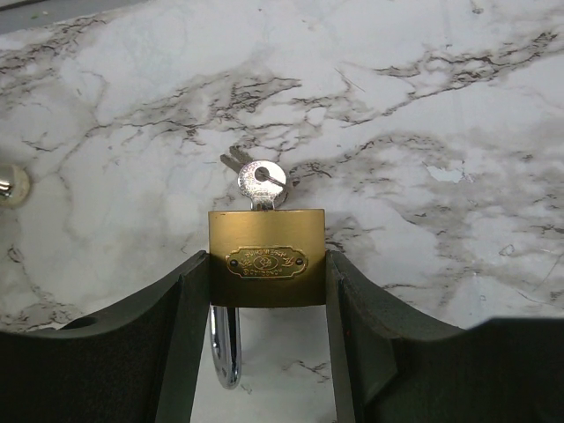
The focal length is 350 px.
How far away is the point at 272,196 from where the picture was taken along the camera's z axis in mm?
150

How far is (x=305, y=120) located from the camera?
183mm

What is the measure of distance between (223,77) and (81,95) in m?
0.097

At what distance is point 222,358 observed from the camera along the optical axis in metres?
0.154

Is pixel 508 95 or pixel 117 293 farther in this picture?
pixel 117 293

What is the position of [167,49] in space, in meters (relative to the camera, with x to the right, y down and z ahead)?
(-0.071, -0.101, 0.208)

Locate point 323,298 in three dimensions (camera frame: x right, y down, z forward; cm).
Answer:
(1.6, 3.3, 13.9)

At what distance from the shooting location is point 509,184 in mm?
158

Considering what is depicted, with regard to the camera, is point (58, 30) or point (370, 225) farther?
point (58, 30)

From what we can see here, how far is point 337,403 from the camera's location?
0.119m

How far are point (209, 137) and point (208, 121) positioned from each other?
0.033 feet

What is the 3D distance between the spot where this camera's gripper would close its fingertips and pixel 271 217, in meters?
0.023

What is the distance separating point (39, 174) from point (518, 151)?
272 millimetres

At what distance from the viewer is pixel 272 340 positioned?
0.172 metres

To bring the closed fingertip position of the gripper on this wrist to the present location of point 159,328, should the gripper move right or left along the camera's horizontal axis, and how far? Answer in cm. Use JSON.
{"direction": "left", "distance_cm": 2.3}

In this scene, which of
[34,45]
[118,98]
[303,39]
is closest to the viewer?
[303,39]

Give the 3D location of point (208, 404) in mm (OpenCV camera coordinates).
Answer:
(-39, 97, 175)

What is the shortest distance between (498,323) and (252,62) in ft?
0.627

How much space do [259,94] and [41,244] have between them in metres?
0.161

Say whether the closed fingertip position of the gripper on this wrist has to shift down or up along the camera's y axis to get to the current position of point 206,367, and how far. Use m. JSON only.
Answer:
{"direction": "down", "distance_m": 0.060}

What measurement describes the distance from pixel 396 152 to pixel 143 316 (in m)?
0.138

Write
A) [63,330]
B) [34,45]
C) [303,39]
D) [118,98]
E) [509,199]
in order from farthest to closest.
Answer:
[34,45], [118,98], [303,39], [509,199], [63,330]

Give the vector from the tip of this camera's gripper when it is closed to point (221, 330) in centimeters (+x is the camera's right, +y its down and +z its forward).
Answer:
(-2.1, 3.2, 0.3)

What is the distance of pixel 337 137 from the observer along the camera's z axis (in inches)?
7.02

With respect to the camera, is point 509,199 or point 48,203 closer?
point 509,199

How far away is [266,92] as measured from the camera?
0.190m

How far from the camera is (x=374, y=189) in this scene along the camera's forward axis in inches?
6.73
